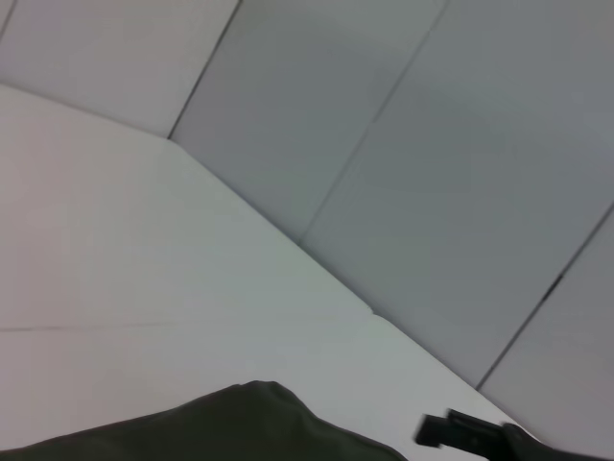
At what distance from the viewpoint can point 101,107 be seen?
3.482ft

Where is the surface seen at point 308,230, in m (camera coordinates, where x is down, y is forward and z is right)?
(-0.007, 1.028, 0.014)

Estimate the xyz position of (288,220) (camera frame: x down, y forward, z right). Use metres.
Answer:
(-0.027, 1.054, -0.022)

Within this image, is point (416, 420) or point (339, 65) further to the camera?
point (339, 65)

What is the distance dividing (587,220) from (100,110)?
0.820 m

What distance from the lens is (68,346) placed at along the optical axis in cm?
43.5

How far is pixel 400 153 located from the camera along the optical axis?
94.6 cm

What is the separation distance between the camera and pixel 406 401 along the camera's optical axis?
0.675 meters

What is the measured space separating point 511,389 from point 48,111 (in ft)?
2.636

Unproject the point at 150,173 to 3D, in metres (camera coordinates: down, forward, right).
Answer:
(-0.098, 0.925, -0.237)

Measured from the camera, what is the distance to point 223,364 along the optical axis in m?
0.529

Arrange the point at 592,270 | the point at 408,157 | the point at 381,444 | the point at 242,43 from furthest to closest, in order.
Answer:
the point at 242,43 > the point at 408,157 > the point at 592,270 > the point at 381,444

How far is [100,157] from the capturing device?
33.77 inches

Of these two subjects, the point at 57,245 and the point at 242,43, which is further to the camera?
the point at 242,43

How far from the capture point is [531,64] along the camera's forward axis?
33.58 inches

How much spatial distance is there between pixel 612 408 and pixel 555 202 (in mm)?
280

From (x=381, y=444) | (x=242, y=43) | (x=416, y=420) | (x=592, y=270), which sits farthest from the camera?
(x=242, y=43)

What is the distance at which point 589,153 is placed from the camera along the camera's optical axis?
2.620 ft

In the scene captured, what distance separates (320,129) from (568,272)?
1.534 ft

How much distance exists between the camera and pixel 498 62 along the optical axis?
0.880 metres

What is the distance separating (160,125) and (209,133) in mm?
99

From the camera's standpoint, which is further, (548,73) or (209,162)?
(209,162)

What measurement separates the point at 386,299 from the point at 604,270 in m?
0.313
